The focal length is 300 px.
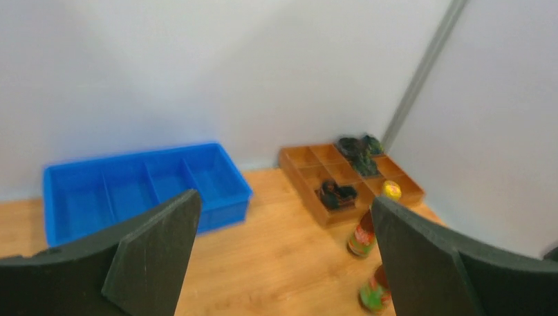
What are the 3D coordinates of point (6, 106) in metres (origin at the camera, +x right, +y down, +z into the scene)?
(-0.447, -0.084, 0.496)

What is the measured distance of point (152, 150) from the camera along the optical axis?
0.67 metres

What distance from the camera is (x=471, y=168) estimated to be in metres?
0.80

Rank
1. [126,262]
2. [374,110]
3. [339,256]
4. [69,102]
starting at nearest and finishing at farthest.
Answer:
[126,262], [69,102], [339,256], [374,110]

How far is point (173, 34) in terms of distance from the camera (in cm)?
53.9

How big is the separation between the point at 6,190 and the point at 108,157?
193mm

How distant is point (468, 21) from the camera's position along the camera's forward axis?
0.77m

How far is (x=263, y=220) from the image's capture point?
683 mm

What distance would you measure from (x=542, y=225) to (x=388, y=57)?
1.815 feet

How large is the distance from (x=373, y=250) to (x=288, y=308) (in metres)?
0.26

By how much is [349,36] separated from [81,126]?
606 millimetres

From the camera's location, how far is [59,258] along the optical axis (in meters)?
0.06

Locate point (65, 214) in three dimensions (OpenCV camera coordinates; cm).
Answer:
(-40.9, 10.7, 57.3)

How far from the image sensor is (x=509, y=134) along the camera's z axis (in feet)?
2.35

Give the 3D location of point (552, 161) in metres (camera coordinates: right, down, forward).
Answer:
(0.615, 0.008, 0.649)

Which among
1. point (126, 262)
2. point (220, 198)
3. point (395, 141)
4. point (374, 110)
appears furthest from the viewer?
point (395, 141)

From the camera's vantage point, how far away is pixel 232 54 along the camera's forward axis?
0.61 meters

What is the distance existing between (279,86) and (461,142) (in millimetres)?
537

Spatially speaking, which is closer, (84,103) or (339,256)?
(84,103)

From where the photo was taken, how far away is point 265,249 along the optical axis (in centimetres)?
62.2

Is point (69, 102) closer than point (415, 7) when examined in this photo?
Yes

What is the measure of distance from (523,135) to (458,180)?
0.658ft

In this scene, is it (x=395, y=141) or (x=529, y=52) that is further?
(x=395, y=141)
